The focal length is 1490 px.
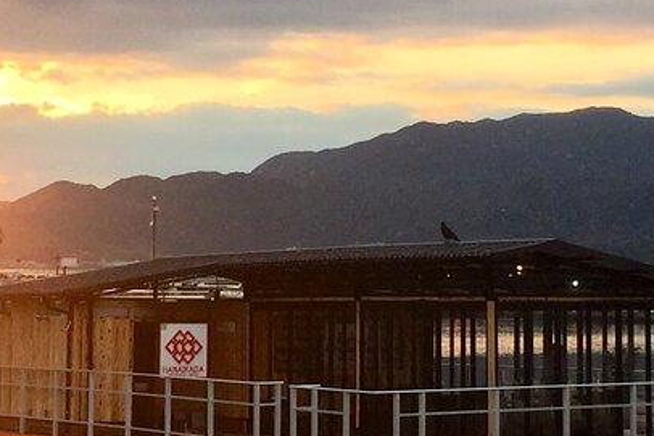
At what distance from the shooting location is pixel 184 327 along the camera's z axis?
28300 mm

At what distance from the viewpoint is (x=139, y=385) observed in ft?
94.3

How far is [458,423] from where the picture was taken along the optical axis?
25211mm

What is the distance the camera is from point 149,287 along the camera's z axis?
28602 millimetres

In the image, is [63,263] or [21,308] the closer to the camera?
[21,308]

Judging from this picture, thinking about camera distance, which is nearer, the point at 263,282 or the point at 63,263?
the point at 263,282

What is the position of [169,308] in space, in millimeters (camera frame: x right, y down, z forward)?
(-3050, 1753, 28840)

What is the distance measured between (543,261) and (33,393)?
36.7 feet

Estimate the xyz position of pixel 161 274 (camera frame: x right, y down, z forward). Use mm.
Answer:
(-3047, 1041, 27421)

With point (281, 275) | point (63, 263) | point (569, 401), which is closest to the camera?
point (569, 401)

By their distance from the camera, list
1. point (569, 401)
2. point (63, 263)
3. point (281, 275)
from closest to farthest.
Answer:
point (569, 401)
point (281, 275)
point (63, 263)

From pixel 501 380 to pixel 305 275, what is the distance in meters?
4.33

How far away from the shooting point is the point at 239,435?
28525mm

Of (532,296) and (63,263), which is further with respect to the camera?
(63,263)

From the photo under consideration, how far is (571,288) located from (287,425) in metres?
6.41

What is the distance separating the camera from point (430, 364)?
25893 millimetres

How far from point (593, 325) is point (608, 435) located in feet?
6.52

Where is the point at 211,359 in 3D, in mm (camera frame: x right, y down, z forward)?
(-2255, 2776, 29047)

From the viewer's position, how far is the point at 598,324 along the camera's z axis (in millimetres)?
25552

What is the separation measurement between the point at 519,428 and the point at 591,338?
6.69 ft

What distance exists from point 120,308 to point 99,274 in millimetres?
1736

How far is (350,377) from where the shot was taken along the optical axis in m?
26.8

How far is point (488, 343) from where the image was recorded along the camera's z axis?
24093 mm
